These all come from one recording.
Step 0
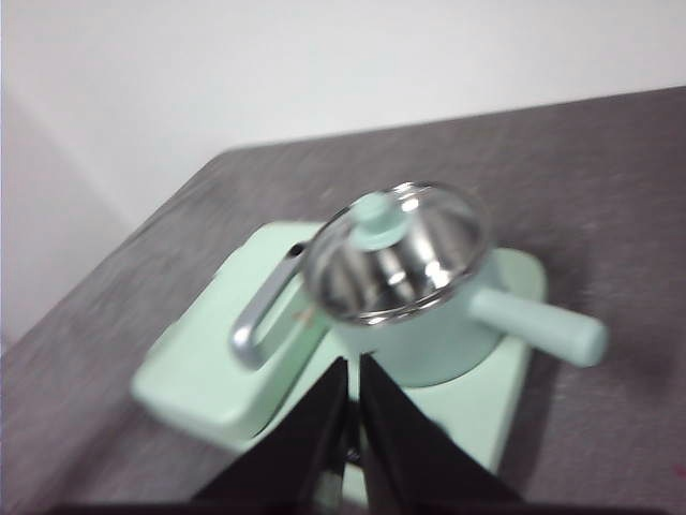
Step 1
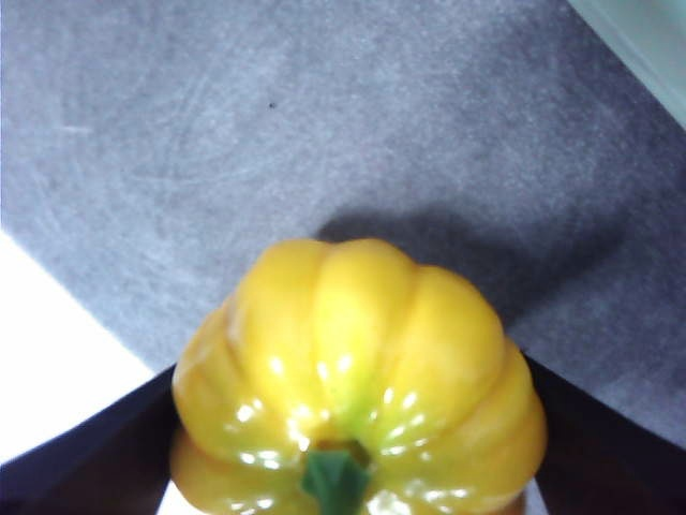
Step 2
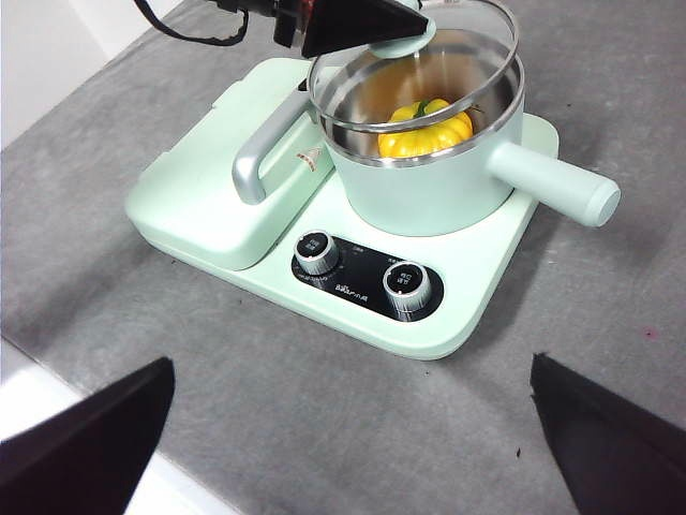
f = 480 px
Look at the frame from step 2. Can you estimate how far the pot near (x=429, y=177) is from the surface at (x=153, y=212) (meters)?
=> ~0.262 m
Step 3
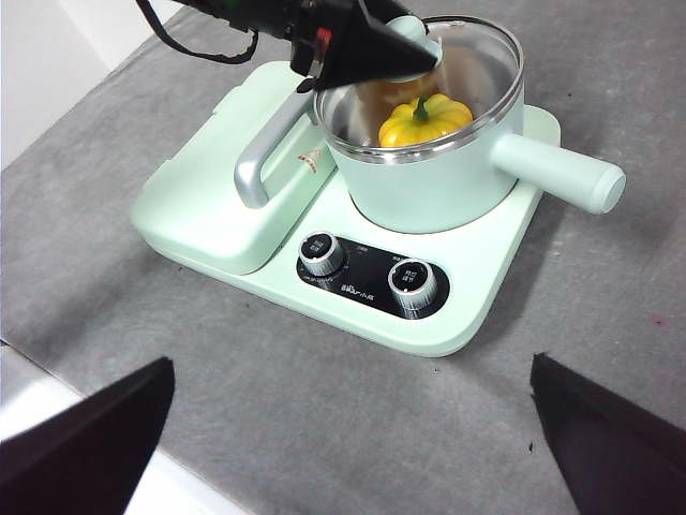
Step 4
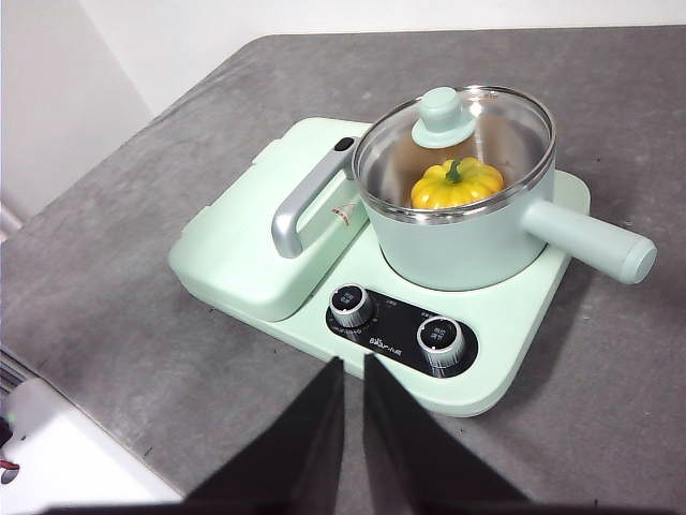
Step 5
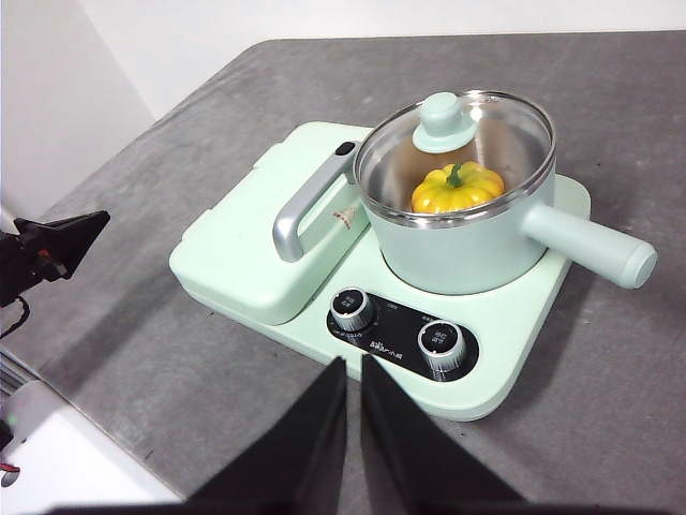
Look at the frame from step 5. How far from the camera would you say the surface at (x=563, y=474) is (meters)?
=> ~0.337 m
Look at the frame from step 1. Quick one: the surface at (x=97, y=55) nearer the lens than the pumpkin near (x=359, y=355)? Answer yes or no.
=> No
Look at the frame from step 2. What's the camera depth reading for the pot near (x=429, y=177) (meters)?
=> ~0.337 m
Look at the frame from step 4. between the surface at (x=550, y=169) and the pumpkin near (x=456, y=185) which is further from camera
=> The pumpkin near (x=456, y=185)
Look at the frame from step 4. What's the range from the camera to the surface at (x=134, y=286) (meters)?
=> ~0.615 m
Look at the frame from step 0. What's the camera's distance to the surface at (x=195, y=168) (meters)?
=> ~1.203 m
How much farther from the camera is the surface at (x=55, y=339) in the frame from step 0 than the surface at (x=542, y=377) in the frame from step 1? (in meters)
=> 0.666 m
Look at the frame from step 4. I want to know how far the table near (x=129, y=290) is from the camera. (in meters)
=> ~0.613 m
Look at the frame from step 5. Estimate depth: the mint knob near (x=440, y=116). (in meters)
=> ~0.346 m
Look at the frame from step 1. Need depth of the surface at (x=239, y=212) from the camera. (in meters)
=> ~0.136 m
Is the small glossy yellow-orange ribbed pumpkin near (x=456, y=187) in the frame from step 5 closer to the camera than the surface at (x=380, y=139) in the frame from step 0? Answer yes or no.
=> Yes
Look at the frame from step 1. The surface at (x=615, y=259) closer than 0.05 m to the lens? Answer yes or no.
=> No
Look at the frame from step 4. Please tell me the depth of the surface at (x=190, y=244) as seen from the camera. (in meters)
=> ~0.489 m
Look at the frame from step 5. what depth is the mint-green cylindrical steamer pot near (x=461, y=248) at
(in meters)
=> ~0.353 m
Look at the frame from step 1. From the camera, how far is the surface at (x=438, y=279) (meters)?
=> ~0.095 m
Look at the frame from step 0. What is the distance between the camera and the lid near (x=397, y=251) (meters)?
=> ~0.390 m
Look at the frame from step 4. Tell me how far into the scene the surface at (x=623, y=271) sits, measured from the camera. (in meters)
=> ~0.300 m
